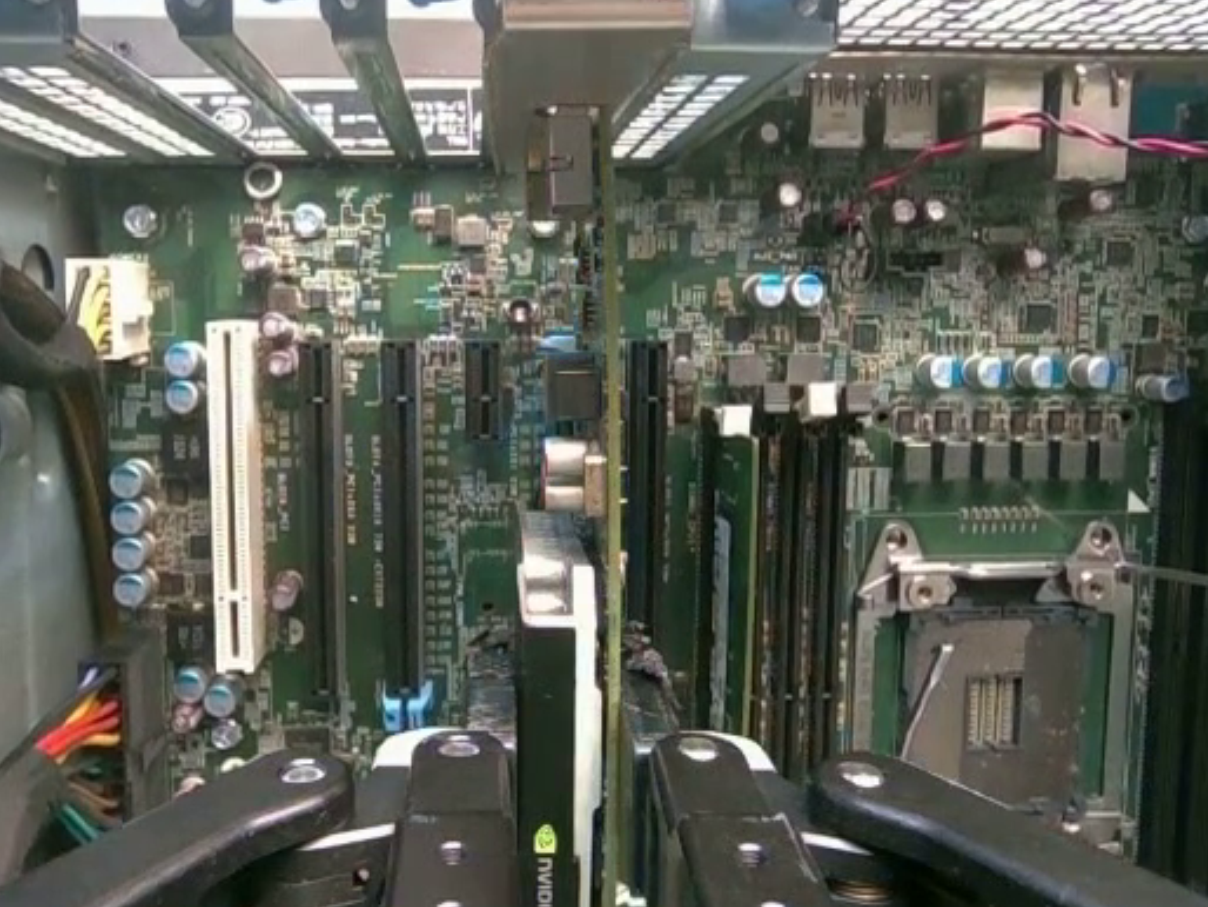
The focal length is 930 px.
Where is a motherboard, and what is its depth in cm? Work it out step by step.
Position in the image: (896, 395)
Edge pixels: (111, 419), (1157, 490)
Apparent size = √((1157 - 111)² + (490 - 419)²) = 1048 px
Real size ≈ 27.4 cm
Distance from the camera = focal length × real size / apparent size = 930 × 27.4 / 1048 = 24.3 cm
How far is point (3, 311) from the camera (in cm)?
17.7
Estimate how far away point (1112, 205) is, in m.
0.225
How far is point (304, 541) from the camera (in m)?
0.236
